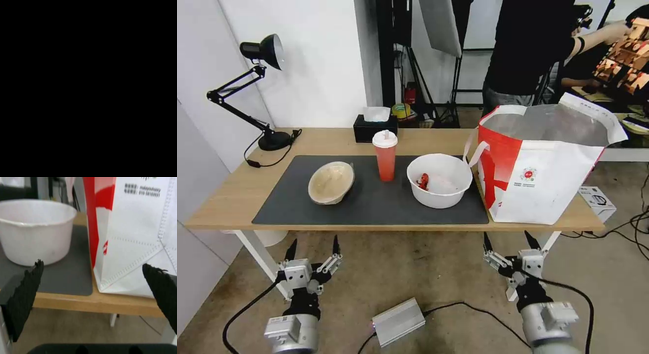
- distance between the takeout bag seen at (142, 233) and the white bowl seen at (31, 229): 21.9 cm
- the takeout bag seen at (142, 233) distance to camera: 22.0 cm
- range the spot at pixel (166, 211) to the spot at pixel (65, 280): 22.6 cm
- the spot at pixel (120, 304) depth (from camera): 26.0 cm
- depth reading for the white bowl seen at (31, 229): 24.6 cm
